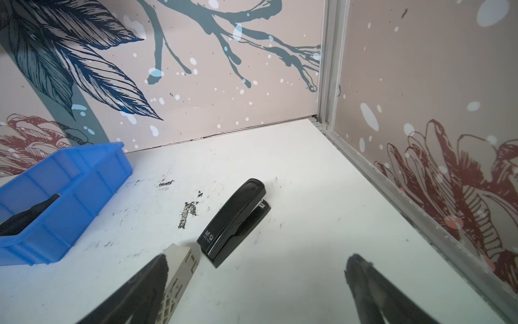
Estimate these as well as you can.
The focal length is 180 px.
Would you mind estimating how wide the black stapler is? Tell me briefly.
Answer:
4.9 cm, roughly.
